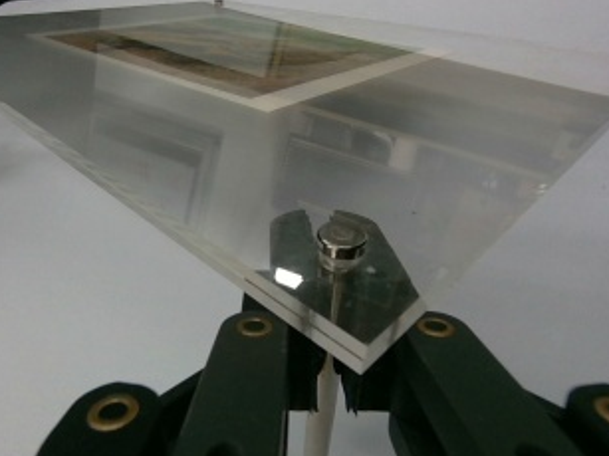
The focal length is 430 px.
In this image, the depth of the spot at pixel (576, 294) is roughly 15 cm.
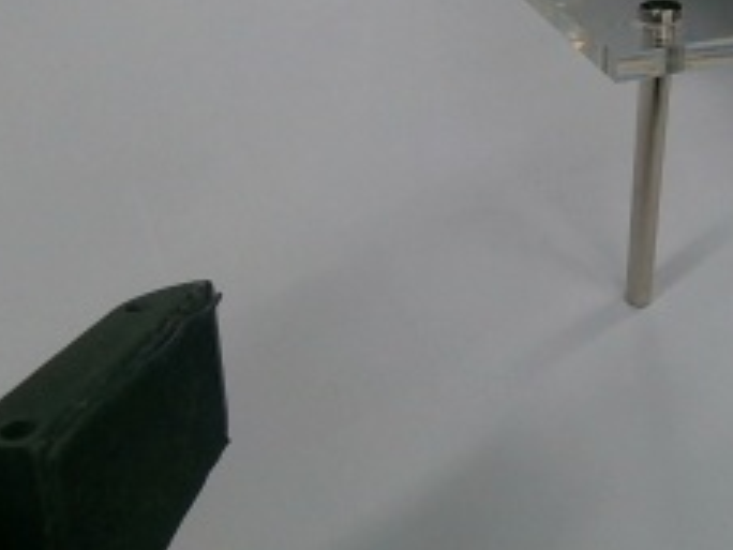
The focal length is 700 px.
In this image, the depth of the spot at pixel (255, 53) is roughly 26 cm.
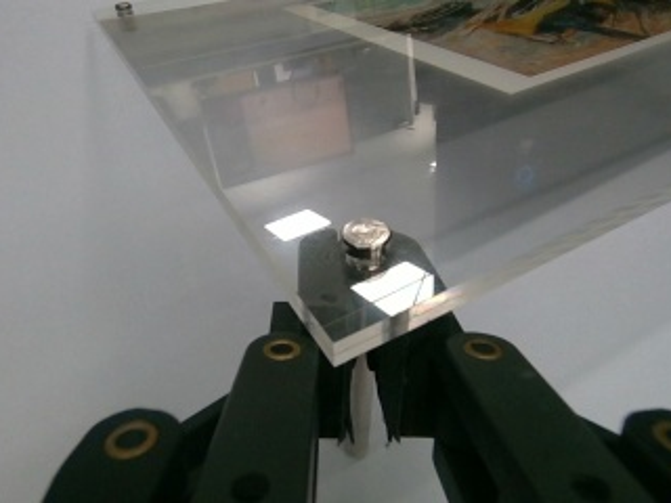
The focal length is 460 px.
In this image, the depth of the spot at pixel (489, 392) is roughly 6 cm.
